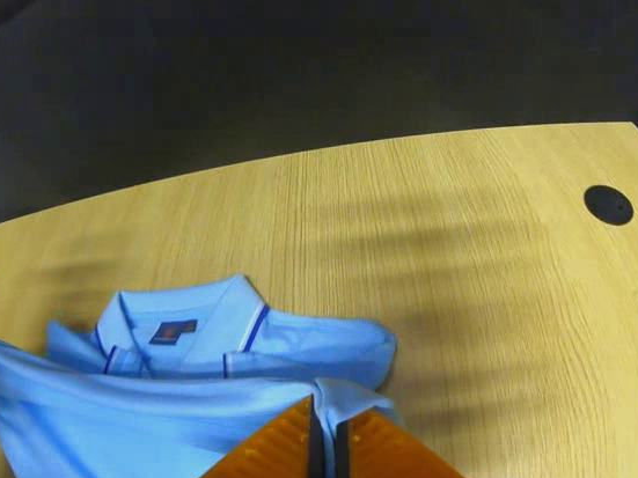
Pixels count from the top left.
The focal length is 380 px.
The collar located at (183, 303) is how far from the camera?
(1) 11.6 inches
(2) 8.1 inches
(1) 11.6 inches
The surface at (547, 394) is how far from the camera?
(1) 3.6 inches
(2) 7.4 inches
(2) 7.4 inches
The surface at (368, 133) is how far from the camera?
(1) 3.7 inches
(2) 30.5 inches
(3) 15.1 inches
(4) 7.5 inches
(3) 15.1 inches
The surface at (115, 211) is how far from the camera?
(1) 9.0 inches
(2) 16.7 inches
(2) 16.7 inches
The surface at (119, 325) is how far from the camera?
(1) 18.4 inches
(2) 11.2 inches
(2) 11.2 inches
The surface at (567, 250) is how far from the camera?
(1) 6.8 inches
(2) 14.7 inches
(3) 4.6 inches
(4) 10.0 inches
(4) 10.0 inches
